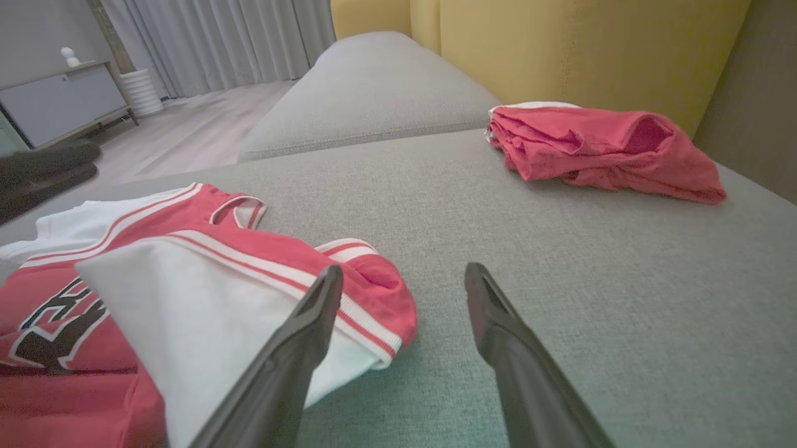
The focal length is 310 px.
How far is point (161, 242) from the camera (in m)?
0.149
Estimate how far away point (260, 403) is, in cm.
6.1
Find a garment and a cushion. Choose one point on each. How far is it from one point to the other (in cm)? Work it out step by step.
Garment: at (610, 150), depth ≈ 22.3 cm
Cushion: at (380, 92), depth ≈ 65.3 cm
Difference in the image plane ≈ 32.7 cm
Depth difference = 65.3 − 22.3 = 43.0 cm
Total distance = √(difference in the image plane² + depth difference²) = √(32.7² + 43.0²) = 54.0 cm
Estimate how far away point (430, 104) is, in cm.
59.2
